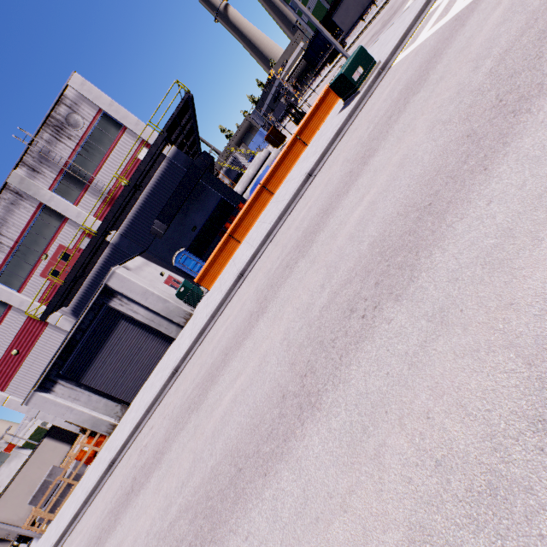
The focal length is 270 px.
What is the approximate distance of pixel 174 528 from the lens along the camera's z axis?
16.2 ft

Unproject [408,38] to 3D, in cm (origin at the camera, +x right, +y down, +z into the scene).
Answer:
(523, -911, 1062)

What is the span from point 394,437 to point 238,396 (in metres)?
3.87

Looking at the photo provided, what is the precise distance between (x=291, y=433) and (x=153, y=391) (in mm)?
11144

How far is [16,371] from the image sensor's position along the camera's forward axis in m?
22.0

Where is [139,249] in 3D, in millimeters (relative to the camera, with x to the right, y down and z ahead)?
(-10714, -1883, 21906)

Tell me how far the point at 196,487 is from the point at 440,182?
22.2ft

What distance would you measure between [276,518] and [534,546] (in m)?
2.54

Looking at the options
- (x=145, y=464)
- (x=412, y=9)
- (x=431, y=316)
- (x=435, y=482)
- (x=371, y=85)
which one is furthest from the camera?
(x=412, y=9)

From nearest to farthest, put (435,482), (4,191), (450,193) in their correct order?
1. (435,482)
2. (450,193)
3. (4,191)

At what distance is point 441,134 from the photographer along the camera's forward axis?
191 inches

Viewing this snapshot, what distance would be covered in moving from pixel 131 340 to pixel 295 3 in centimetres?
2006

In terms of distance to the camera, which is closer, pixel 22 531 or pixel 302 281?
pixel 302 281

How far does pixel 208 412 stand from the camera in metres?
6.64

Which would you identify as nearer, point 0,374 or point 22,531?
point 22,531

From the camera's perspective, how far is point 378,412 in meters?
2.86

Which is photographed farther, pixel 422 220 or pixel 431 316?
pixel 422 220

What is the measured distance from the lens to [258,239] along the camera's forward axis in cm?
1206

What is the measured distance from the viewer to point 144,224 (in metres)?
21.8

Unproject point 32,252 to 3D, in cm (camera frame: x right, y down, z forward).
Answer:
(-1816, -158, 2064)

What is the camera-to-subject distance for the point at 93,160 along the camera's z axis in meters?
20.3

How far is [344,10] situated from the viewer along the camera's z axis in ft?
109

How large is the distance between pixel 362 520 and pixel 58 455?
35366 millimetres
